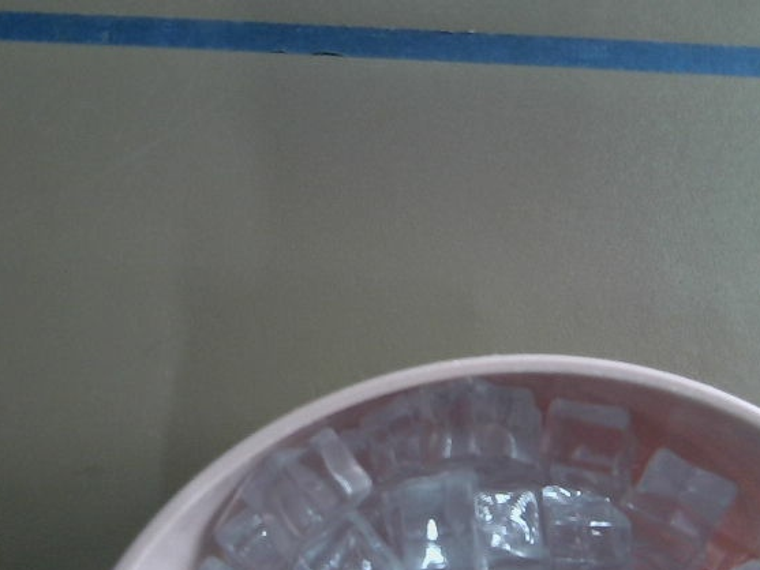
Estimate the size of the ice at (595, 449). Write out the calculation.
Actual size ≈ 2.5 cm
Endpoints: (545, 443), (633, 455)
Size in pixels = √((633 - 545)² + (455 - 443)²) = 89 px
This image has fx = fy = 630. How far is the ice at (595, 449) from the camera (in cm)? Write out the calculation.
Distance from the camera = focal length · actual size / size in pixels = 630 · 2.5 / 89 = 17.7 cm
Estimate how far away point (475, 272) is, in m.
0.223
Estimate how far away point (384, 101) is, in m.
0.219
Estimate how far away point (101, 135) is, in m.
0.221
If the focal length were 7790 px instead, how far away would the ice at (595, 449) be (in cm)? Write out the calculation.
Distance from the camera = focal length · actual size / size in pixels = 7790 · 2.5 / 89 = 218.8 cm
